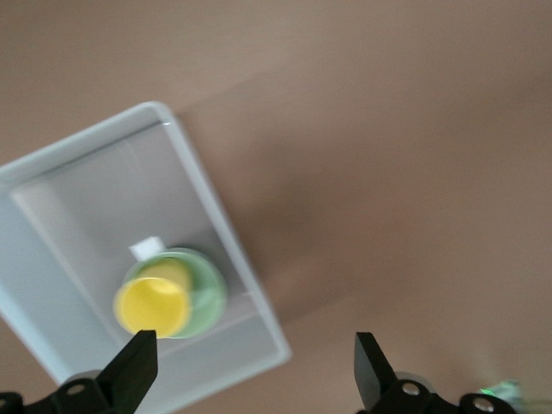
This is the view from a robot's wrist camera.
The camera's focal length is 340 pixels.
the cup at column 154, row 307 / the spot at pixel column 110, row 98 distance:
0.247 m
viewer distance to the bowl at column 206, row 294:
0.434 m
lens-to-cup at column 154, row 307 distance:
0.371 m
point-to-point distance the spot at pixel column 160, row 257–the bowl at column 206, row 294:
0.076 m
lens-to-spot at pixel column 162, row 334 distance:
0.359 m
depth at the spot at pixel column 241, row 71:
0.398 m
the spot at pixel column 215, row 100 observed depth:
0.403 m
